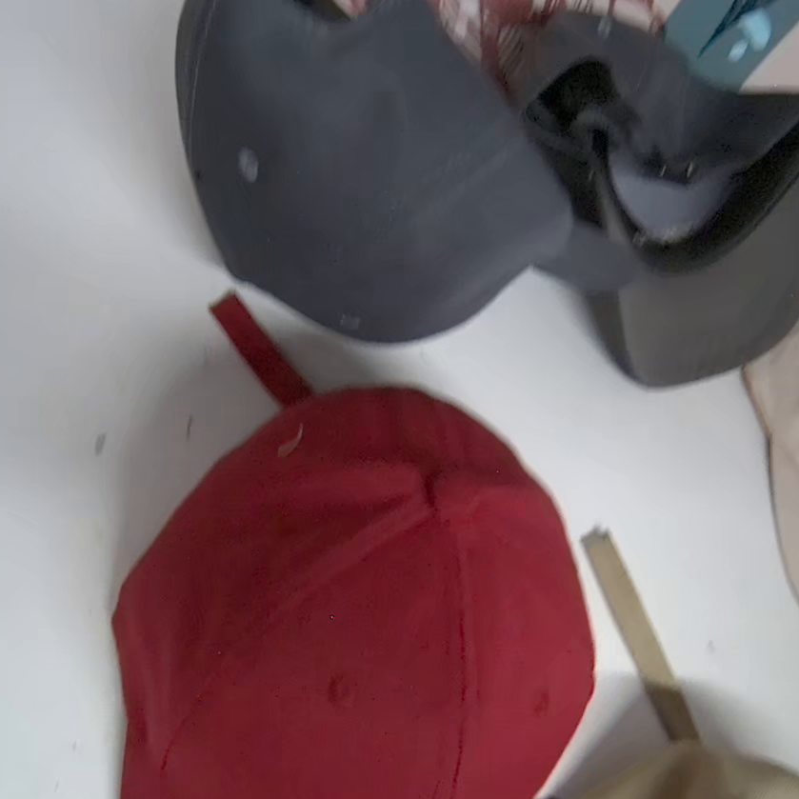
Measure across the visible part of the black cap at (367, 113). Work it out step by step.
Actual size ~ 10.8 cm
Opposite edges: (211, 228), (458, 48)
Size in pixels = sqrt((458 - 211)**2 + (228 - 48)**2) = 306 px
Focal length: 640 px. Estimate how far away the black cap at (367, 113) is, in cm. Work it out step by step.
Depth = focal length * actual size / size in pixels = 640 * 10.8 / 306 = 22.6 cm
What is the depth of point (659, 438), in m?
0.421
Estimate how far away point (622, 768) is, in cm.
33.5
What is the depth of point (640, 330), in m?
0.402
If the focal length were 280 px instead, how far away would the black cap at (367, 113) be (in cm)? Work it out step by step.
Depth = focal length * actual size / size in pixels = 280 * 10.8 / 306 = 9.9 cm
